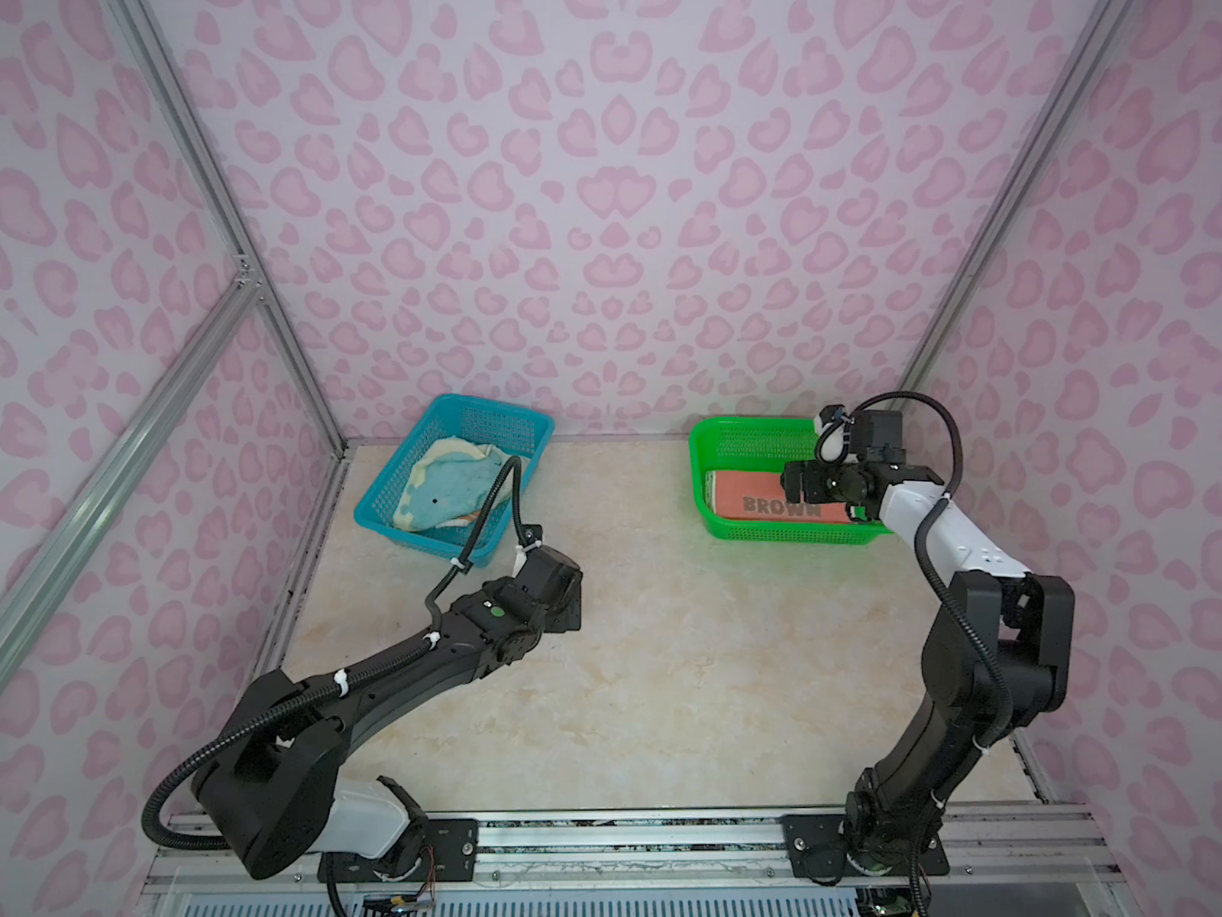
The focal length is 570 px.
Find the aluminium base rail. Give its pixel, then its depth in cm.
(1063, 859), 73.9 cm
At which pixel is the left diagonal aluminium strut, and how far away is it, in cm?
(62, 556), 58.1 cm
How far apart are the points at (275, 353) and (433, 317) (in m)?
0.298
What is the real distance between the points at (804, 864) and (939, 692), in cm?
36.6
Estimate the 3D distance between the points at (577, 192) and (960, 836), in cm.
106.1
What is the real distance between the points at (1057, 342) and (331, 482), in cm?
130.0
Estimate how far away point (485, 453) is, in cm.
115.1
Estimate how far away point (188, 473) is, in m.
0.825
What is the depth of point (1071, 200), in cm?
78.9
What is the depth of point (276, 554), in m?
1.063
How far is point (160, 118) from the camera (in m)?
0.762
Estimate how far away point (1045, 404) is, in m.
0.850
